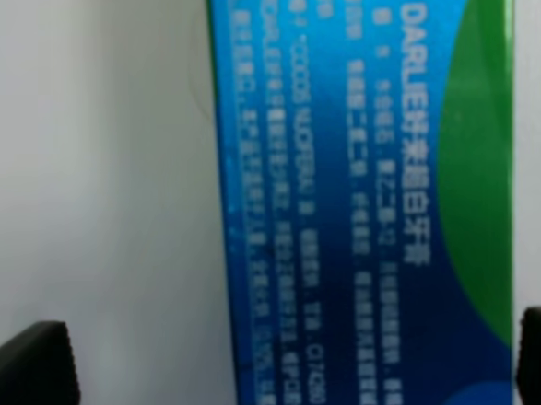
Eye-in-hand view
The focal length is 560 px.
From this vantage point, how far off is the carton at (366, 208) in centimetres?
Answer: 8.1 centimeters.
What's the camera's distance to the spot at pixel (334, 341) in centimetres?
Answer: 8.4 centimeters.
What is the true 3D distance from the spot at pixel (303, 344) to the carton at (366, 208) in centimetres?
Answer: 2.3 centimeters.
Give me the range from the camera to the spot at pixel (60, 99). In centimetres, please.
Answer: 14.0 centimeters.
Who's closer to the camera, the spot at pixel (20, 170) or the spot at pixel (382, 363)?
Answer: The spot at pixel (382, 363).
Give me the range from the camera to the spot at pixel (303, 344). In centimetres, please.
Answer: 8.5 centimeters.
Quick one: depth of the spot at pixel (440, 190) in centimetres?
Answer: 8.1 centimeters.
Depth reading at the spot at pixel (260, 175) in centimetres?
Answer: 8.1 centimeters.
